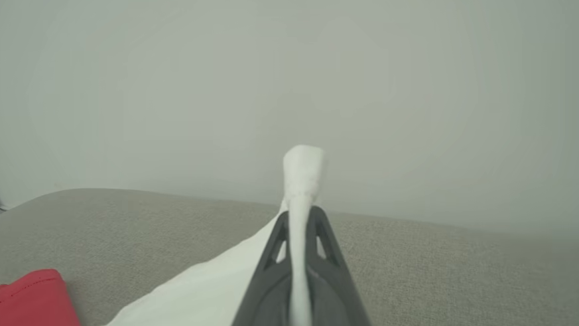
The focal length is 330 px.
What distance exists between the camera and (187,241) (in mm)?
363

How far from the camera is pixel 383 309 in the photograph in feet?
0.757

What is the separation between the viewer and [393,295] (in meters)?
0.243

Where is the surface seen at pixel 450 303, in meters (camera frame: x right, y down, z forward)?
(0.116, 0.101, 0.226)

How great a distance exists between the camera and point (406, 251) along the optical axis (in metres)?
0.290

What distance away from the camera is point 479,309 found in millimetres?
217

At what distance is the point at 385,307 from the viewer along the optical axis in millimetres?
233

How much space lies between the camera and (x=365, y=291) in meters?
0.251

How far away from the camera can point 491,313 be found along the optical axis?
0.212 m

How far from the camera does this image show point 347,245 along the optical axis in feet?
1.026
